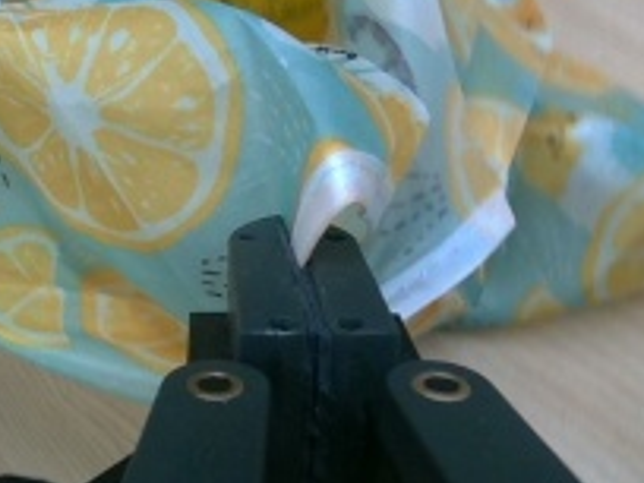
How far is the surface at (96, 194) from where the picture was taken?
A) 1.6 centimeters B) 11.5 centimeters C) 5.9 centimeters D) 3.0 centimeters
B)
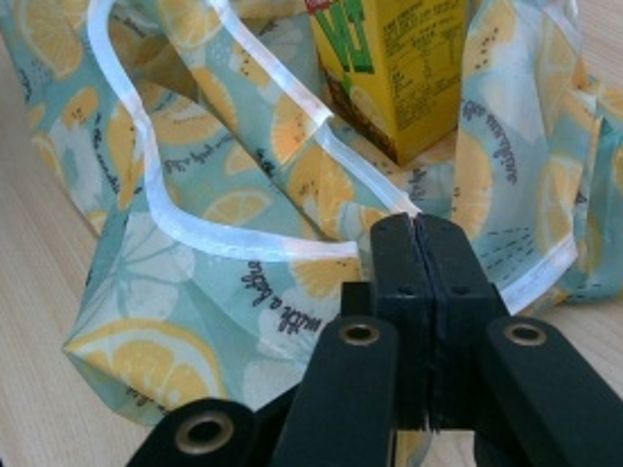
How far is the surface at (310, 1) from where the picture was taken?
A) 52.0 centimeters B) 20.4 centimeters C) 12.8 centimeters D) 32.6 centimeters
B)
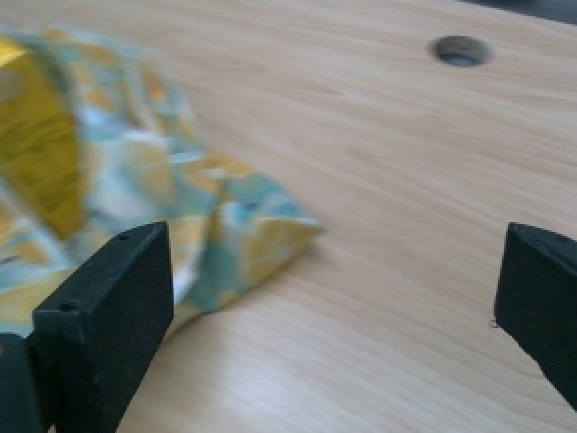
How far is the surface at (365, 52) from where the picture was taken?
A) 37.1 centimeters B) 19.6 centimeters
A)
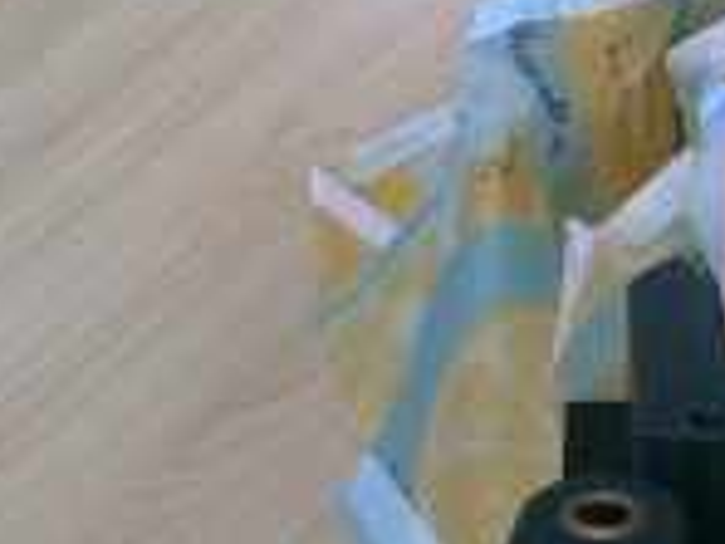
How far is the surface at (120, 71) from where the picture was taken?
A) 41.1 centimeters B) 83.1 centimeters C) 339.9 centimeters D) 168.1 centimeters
A)
